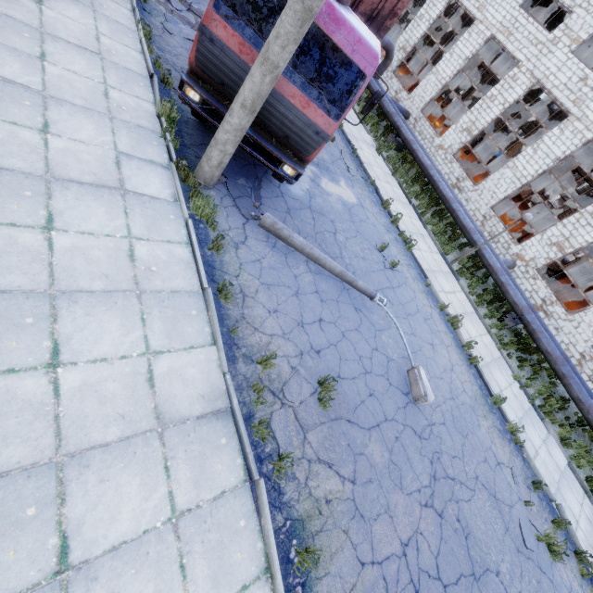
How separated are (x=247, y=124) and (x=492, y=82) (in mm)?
41936

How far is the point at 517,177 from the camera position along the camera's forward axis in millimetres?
16969

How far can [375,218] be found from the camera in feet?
37.2

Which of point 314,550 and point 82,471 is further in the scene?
point 314,550

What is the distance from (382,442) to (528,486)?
5.88 meters

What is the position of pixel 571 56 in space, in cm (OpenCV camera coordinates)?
(1412, -1235, 1523)

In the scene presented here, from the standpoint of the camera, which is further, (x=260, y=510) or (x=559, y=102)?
(x=559, y=102)

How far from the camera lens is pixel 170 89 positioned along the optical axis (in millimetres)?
7547

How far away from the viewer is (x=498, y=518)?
6844 millimetres

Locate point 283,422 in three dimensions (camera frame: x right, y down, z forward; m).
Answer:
(-0.22, 2.02, 4.78)

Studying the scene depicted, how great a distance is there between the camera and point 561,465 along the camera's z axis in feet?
33.3

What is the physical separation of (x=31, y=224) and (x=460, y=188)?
71.1ft

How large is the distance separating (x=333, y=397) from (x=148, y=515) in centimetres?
338

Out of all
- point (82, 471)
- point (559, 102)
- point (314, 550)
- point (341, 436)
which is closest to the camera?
point (82, 471)

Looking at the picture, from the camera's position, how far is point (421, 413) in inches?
278

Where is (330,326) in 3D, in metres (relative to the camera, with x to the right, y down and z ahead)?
(0.76, 0.68, 6.67)

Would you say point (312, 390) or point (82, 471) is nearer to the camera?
point (82, 471)

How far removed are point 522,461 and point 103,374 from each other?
11100mm

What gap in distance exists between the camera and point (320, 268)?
755cm

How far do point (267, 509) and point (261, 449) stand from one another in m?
0.73

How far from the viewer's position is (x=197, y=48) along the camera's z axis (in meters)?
5.23

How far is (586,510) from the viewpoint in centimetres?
963

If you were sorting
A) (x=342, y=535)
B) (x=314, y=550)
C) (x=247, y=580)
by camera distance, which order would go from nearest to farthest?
(x=247, y=580), (x=314, y=550), (x=342, y=535)
